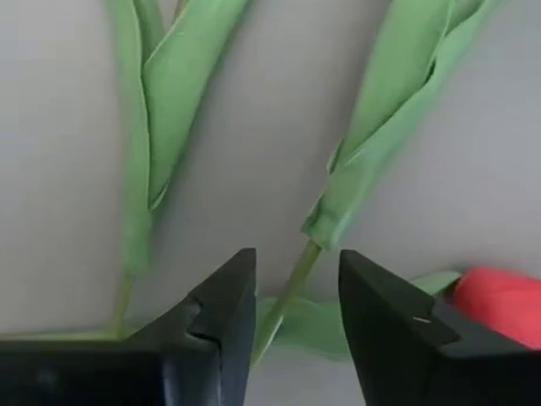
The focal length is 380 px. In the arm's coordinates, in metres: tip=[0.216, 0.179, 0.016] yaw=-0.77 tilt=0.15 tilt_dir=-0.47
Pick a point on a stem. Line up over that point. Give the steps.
Stem: pixel (298, 277)
Spot straight below the gripper: (289, 237)
Offset right in the image ≈ 0.001 m
Offset up in the image ≈ -0.009 m
Image right, in the arm's axes = (cos(yaw), sin(yaw)) = (cos(-0.77), sin(-0.77)) = (0.718, -0.696)
Image up, in the arm's axes = (-sin(yaw), cos(yaw)) = (0.696, 0.718)
Move = offset right * image right + offset up * image up = 0.001 * (0.718, -0.696) + (-0.009) * (0.696, 0.718) = (-0.006, -0.007) m
Target = tip + move = (0.216, 0.179) + (-0.006, -0.007) = (0.210, 0.172) m
Distance to move = sqrt((-0.006)^2 + (-0.007)^2) = 0.009 m
Lined up before moving (within 0.02 m)? 0.009 < 0.02, so yes
